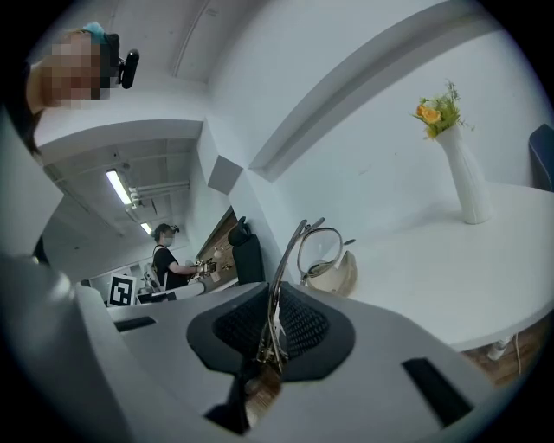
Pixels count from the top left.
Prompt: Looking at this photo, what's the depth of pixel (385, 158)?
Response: 473 mm

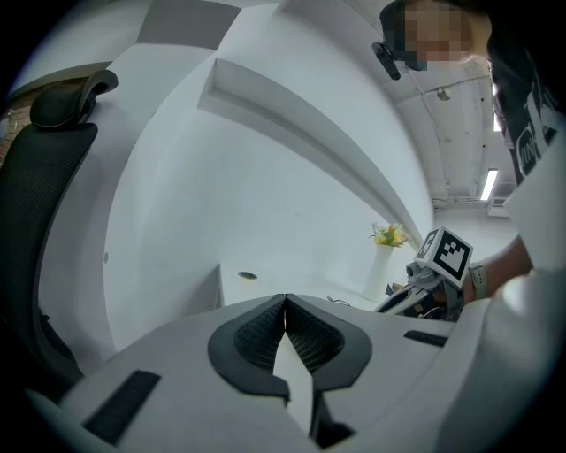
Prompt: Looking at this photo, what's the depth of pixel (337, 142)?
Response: 632 mm

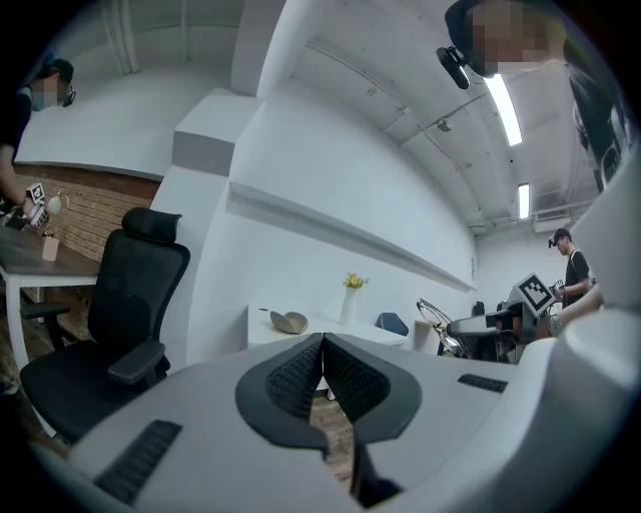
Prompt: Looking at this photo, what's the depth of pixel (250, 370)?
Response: 61 mm

